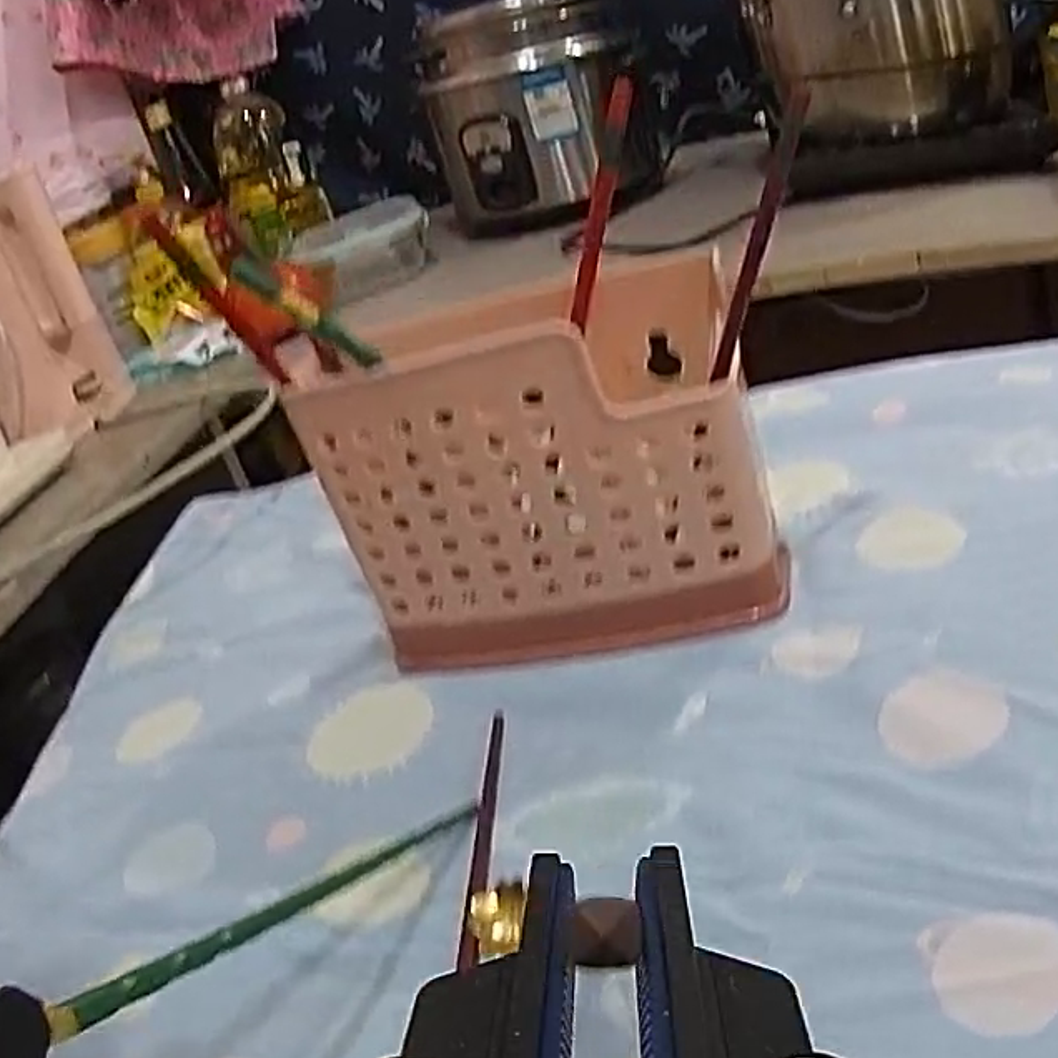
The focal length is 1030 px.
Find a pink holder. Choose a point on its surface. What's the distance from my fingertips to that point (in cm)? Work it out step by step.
Where the fingertips would meet: pixel (618, 919), depth ≈ 12.9 cm
Pink holder: pixel (533, 488), depth ≈ 40.9 cm
Forward = object depth - fingertip depth = 40.9 - 12.9 = 28.0 cm
Right of the fingertips ≈ -3.2 cm
Down from the fingertips ≈ -9.5 cm
Total distance = sqrt(forward^2 + right^2 + down^2) = sqrt(28.0^2 + (-3.2)^2 + (-9.5)^2) = 29.7 cm
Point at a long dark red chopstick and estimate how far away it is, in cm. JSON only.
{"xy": [772, 203], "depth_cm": 37.6}
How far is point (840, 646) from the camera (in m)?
0.402
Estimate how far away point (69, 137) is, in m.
1.089
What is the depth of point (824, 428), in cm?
56.0
